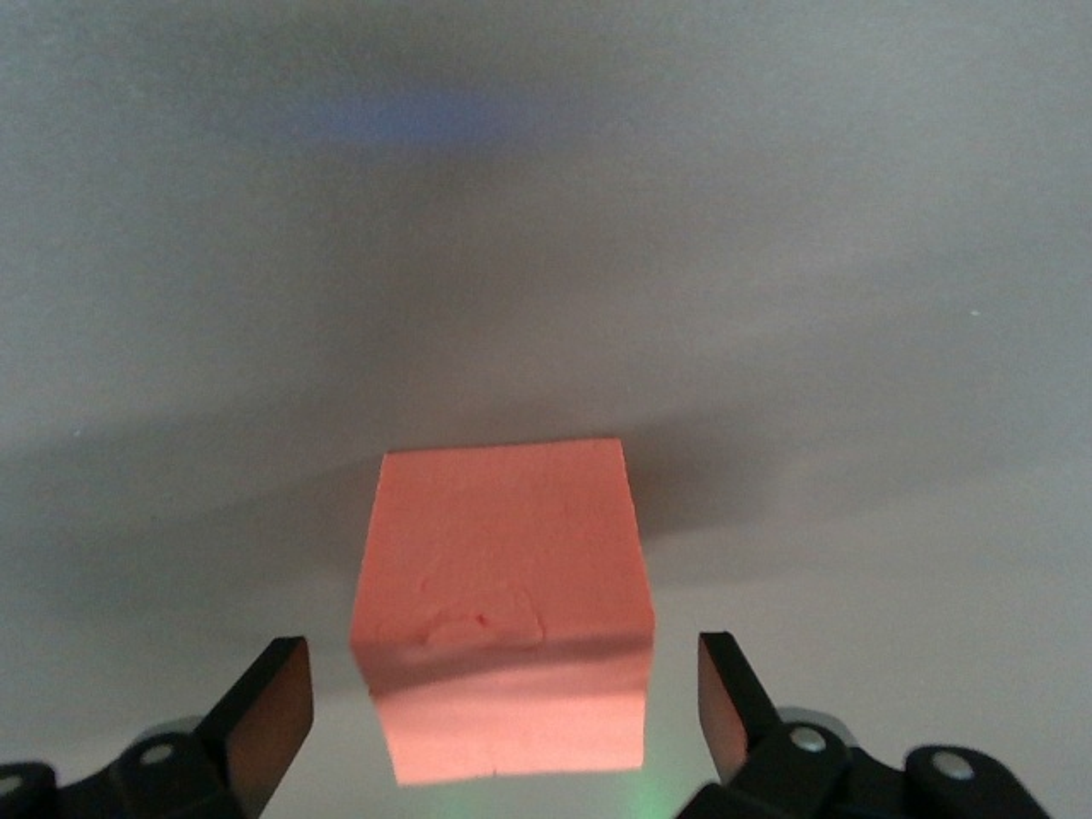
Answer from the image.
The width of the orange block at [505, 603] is 0.061 m.
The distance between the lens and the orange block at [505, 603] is 0.135 m.
